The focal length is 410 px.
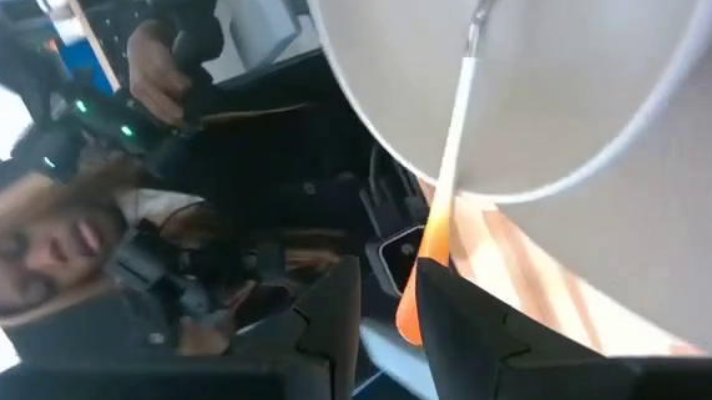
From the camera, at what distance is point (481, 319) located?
0.230ft

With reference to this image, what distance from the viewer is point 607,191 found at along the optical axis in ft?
0.587

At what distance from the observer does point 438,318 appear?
0.086 m

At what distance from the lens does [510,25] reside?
0.182 m

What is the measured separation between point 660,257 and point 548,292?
7.7cm

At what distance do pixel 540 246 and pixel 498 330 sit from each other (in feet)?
0.597

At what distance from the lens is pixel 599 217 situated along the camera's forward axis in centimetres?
18.8

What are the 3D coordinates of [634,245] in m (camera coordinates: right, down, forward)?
(0.123, 0.020, 0.178)

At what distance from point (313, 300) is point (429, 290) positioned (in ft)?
0.092

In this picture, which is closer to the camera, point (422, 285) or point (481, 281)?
point (422, 285)

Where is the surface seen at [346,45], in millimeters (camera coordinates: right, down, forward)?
(-5, -78, 206)

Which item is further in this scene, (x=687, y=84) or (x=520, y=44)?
(x=520, y=44)

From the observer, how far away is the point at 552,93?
164 mm

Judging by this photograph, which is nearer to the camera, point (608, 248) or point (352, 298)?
point (352, 298)

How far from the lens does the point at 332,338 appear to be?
64 millimetres

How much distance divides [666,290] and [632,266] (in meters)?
0.015

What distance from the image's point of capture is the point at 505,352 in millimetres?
60
